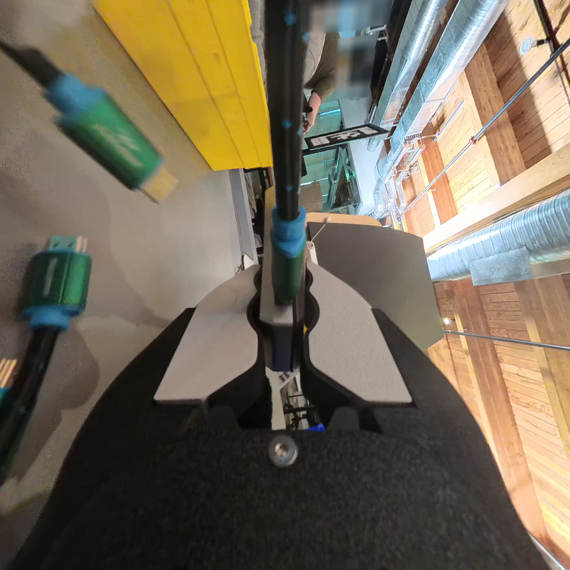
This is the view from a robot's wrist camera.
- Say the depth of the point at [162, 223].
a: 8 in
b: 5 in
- a
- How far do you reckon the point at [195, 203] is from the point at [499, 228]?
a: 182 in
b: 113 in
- b
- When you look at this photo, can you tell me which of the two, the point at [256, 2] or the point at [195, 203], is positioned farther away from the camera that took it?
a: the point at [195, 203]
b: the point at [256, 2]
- b
